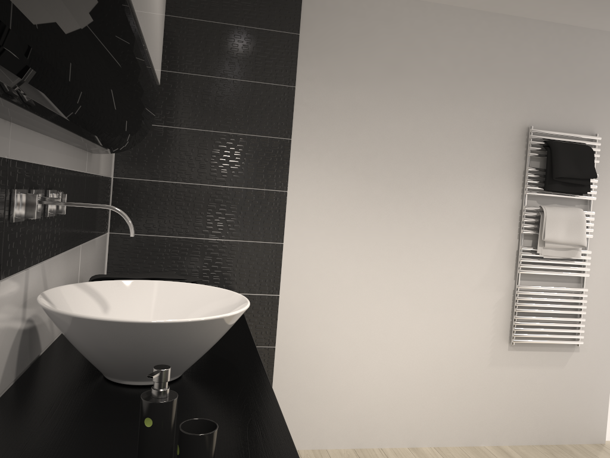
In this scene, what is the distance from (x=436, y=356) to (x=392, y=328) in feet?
1.06

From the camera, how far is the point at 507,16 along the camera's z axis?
120 inches

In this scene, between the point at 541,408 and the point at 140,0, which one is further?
the point at 541,408

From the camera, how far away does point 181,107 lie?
2705mm

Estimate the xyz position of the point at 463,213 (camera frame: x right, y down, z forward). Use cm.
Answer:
(92, 1, 305)

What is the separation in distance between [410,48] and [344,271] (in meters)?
1.29

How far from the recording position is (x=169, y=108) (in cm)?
269

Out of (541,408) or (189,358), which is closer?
(189,358)

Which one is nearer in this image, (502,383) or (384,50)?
(384,50)

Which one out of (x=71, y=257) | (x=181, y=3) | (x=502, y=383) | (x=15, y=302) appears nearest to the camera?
(x=15, y=302)

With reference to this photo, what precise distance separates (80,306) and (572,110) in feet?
9.59

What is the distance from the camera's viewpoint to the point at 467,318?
10.1 feet

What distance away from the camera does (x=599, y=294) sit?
3248mm

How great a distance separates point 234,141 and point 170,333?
1.66m

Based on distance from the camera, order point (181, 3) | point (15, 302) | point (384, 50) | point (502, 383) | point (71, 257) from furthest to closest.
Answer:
point (502, 383)
point (384, 50)
point (181, 3)
point (71, 257)
point (15, 302)

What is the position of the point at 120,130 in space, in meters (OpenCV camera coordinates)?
(-0.57, -0.25, 1.63)

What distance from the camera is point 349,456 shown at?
9.40 ft

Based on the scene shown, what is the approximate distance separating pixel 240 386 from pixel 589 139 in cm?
275

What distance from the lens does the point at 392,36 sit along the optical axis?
2.92m

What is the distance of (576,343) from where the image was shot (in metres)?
3.18

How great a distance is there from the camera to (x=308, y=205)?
2859 millimetres

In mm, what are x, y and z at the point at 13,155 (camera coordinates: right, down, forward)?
(-673, -130, 1218)

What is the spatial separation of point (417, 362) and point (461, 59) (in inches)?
68.6
